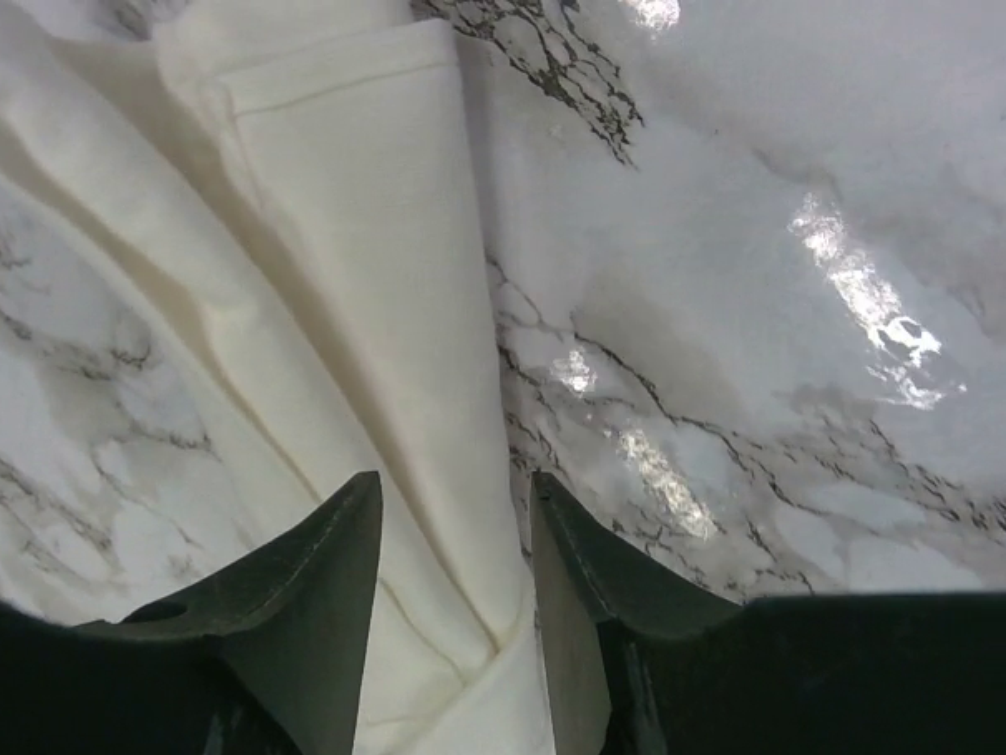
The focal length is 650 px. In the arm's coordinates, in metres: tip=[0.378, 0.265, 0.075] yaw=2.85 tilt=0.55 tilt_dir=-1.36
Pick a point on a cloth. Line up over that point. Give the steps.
Cloth: at (256, 170)
Where the gripper would land: (498, 419)
Error right in the picture ≈ -0.060 m
Error up in the picture ≈ 0.067 m
Picture right, in the arm's axes = (cos(yaw), sin(yaw)) = (cos(2.85), sin(2.85)) = (-0.958, 0.287)
Picture up, in the arm's axes = (-sin(yaw), cos(yaw)) = (-0.287, -0.958)
Move = error right × picture right + error up × picture up = -0.060 × (-0.958, 0.287) + 0.067 × (-0.287, -0.958) = (0.038, -0.081) m
Target = tip + move = (0.378, 0.265) + (0.038, -0.081) = (0.416, 0.184) m
Distance to move = √(0.038² + (-0.081)²) = 0.089 m
Lined up already (within 0.02 m)? 0.089 ≥ 0.02, so no
